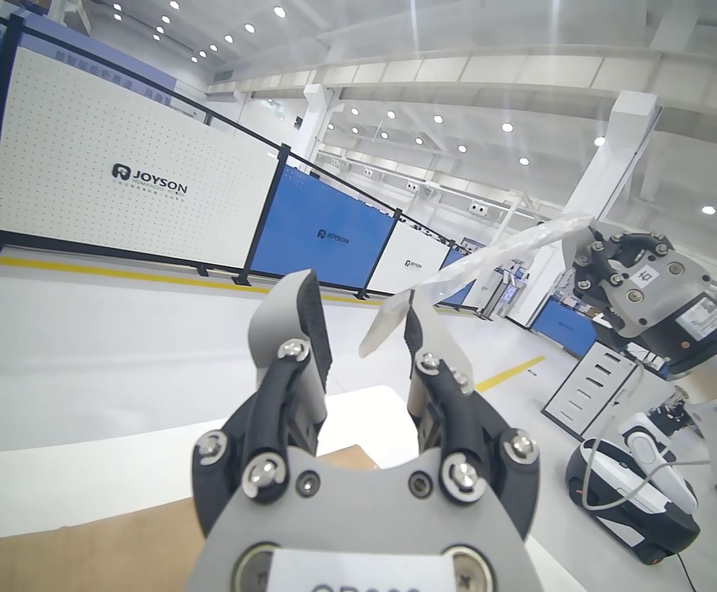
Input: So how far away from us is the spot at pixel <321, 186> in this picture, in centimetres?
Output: 230.1
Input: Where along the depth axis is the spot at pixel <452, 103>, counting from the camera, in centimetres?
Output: 669.9
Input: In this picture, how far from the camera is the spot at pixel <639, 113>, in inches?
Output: 180.4
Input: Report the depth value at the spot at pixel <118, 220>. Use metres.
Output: 1.564
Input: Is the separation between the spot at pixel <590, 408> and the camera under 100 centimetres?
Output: nope
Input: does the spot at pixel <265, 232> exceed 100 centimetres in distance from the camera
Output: yep
